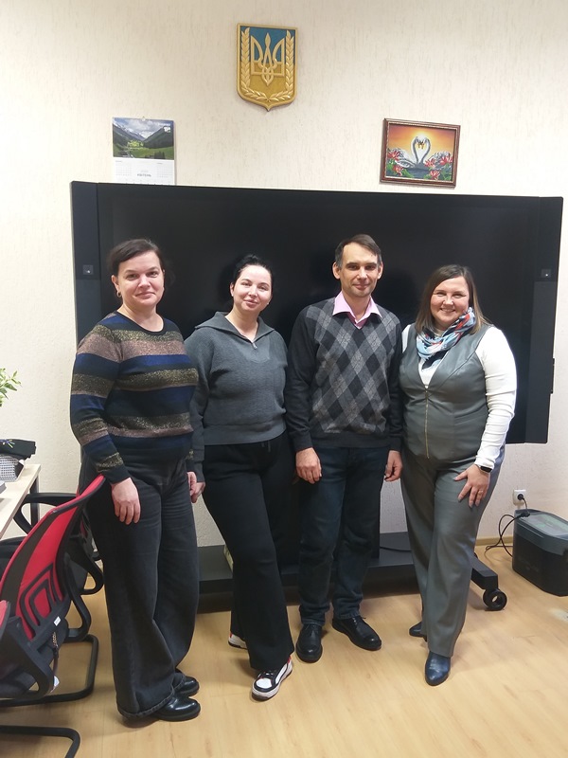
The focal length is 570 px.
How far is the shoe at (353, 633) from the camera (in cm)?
255.0
